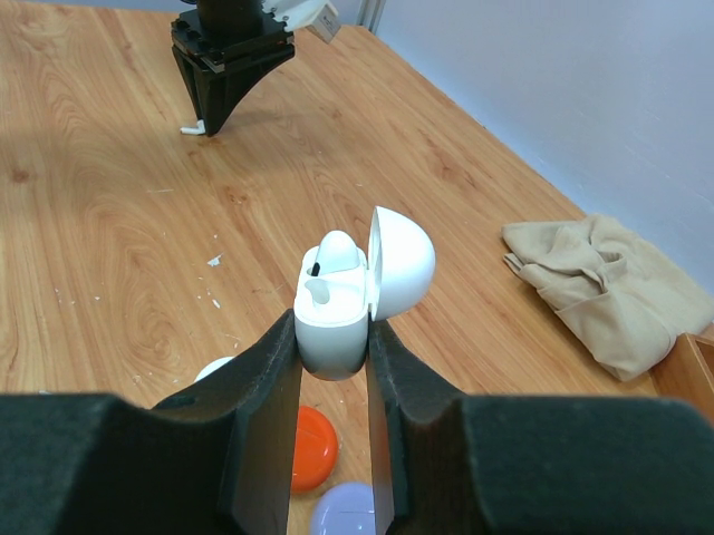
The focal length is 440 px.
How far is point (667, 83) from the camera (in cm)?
49.6
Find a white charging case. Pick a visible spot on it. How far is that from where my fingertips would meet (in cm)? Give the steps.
Where the fingertips would meet: at (334, 321), depth ≈ 14.9 cm
White charging case: at (336, 303), depth ≈ 11.8 cm
Forward = object depth − fingertip depth = 11.8 − 14.9 = -3.1 cm
Right of the fingertips ≈ 0.2 cm
Down from the fingertips ≈ -0.9 cm
Distance = √(forward² + right² + down²) = √((-3.1)² + 0.2² + (-0.9)²) = 3.2 cm
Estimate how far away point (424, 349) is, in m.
0.35
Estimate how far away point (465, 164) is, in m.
0.57
